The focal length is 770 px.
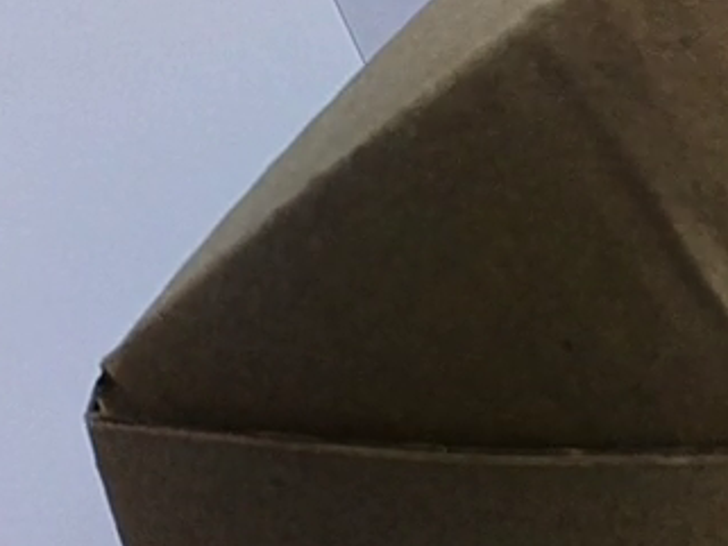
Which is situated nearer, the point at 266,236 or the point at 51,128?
the point at 266,236

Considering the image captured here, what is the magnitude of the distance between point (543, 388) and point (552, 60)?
2.1 cm

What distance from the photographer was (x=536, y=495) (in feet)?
0.164

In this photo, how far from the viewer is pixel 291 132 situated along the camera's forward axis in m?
0.745

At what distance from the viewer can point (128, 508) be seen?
5.7 centimetres

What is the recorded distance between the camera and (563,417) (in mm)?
50

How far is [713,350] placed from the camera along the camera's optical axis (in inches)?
1.84

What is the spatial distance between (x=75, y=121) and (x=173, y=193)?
0.104 metres

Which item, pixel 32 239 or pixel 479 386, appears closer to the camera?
pixel 479 386

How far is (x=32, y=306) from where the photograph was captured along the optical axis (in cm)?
53.2

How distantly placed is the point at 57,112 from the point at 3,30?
8.5 cm

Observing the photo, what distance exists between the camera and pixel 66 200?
0.571m

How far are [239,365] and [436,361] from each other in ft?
0.045

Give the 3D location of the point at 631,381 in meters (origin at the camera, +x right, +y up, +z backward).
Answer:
(0.017, -0.007, -0.048)

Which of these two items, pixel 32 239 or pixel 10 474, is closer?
pixel 10 474

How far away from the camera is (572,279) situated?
47mm

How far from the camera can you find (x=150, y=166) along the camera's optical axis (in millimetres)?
630

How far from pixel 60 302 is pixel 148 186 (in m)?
0.128

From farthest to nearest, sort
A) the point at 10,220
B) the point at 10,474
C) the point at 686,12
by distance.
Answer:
1. the point at 10,220
2. the point at 10,474
3. the point at 686,12

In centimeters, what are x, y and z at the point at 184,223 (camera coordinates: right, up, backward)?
(-15.0, 4.3, -63.8)

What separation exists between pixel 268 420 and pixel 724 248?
33mm

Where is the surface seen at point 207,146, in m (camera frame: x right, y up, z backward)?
(-0.140, 0.113, -0.675)

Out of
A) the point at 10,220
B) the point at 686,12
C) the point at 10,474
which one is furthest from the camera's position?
the point at 10,220
